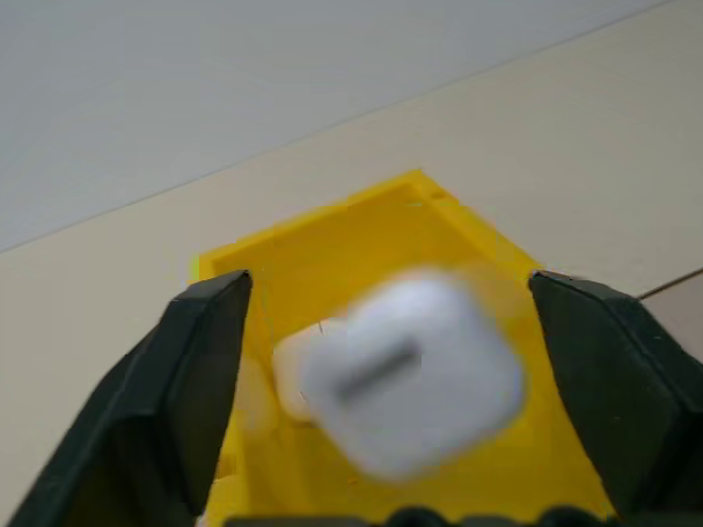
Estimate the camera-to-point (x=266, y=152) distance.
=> 19.3 in
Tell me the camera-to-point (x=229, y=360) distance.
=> 3.3 in
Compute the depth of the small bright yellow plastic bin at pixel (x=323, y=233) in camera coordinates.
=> 8.0 in
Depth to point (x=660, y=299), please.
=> 8.2 in
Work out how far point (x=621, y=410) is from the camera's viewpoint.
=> 2.8 in
